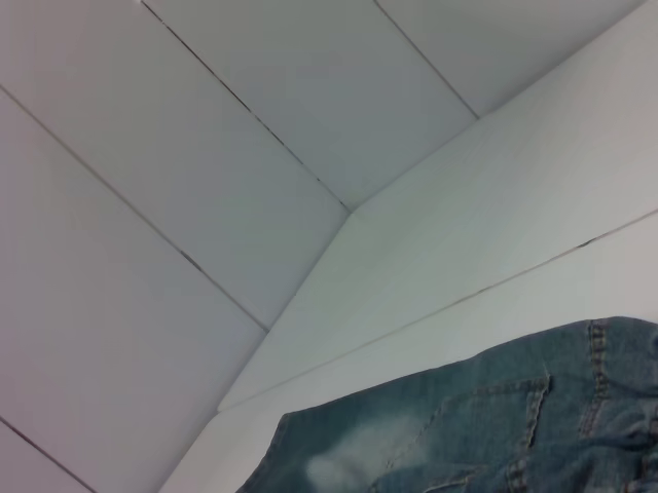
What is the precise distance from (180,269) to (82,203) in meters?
0.192

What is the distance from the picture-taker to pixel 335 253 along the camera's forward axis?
1229 millimetres

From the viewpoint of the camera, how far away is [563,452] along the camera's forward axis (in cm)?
30.6

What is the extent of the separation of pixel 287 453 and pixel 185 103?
806 mm

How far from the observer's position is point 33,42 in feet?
3.558

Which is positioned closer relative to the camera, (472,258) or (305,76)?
(472,258)

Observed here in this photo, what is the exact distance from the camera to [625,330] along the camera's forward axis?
36.6 cm

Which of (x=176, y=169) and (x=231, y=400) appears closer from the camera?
(x=231, y=400)

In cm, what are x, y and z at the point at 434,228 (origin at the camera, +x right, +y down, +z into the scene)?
(13.8, -2.8, 86.2)

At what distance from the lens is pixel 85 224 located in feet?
3.353

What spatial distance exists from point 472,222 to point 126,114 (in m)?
0.700

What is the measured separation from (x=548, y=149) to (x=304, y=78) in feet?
1.982

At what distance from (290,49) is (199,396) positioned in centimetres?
66.0

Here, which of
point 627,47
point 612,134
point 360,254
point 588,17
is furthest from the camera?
point 360,254

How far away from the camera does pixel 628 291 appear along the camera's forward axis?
428mm

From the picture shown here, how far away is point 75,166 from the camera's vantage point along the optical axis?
1048 mm

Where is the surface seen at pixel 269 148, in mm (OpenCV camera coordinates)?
(-137, -213, 1319)

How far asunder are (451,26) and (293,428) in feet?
2.305

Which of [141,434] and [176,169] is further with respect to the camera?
[176,169]

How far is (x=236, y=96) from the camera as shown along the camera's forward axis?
1316 millimetres

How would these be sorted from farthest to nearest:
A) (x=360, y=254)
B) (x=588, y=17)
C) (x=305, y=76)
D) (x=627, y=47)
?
(x=305, y=76), (x=360, y=254), (x=588, y=17), (x=627, y=47)

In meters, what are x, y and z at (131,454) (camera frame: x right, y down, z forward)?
(-0.305, 0.309, 0.943)

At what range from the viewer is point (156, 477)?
0.953m
